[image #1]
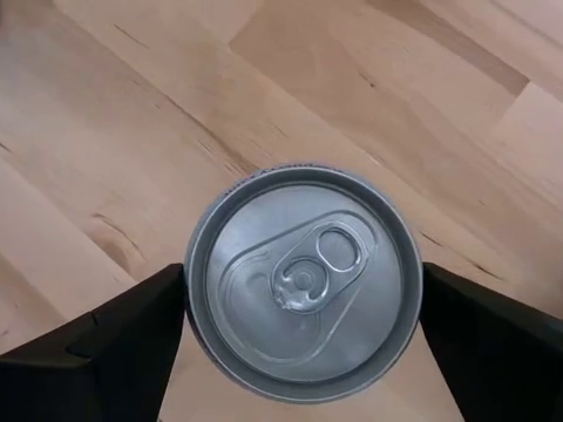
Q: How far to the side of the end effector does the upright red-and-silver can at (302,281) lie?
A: Left by 0.002m
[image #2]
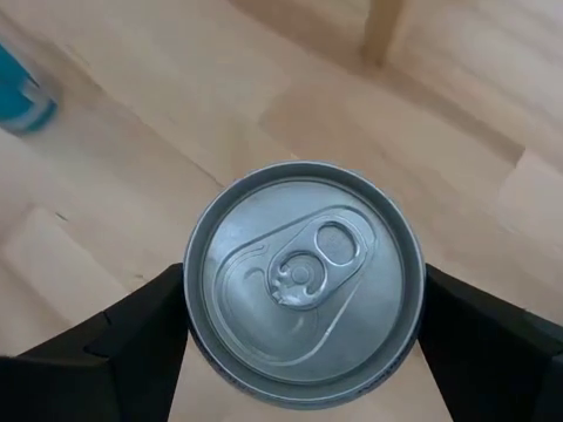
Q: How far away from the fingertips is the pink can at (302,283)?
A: 0.018m
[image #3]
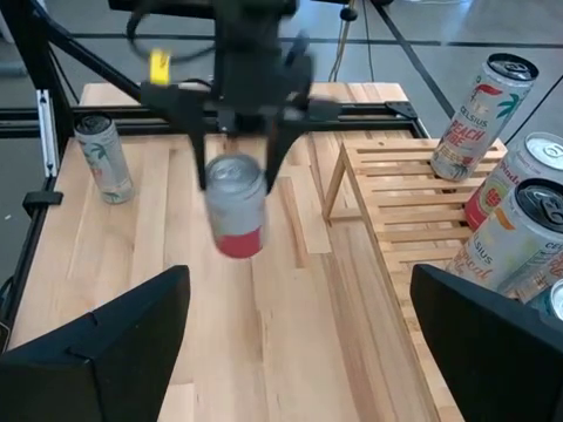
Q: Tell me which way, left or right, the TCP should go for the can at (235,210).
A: Left
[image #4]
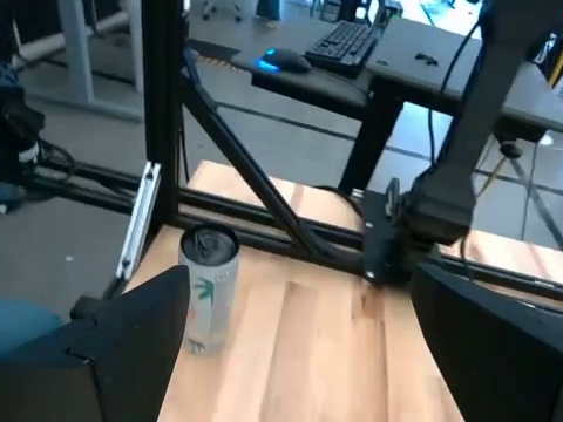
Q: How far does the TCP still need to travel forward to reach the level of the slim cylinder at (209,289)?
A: 0.204m
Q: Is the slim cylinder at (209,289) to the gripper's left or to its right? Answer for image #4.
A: Left
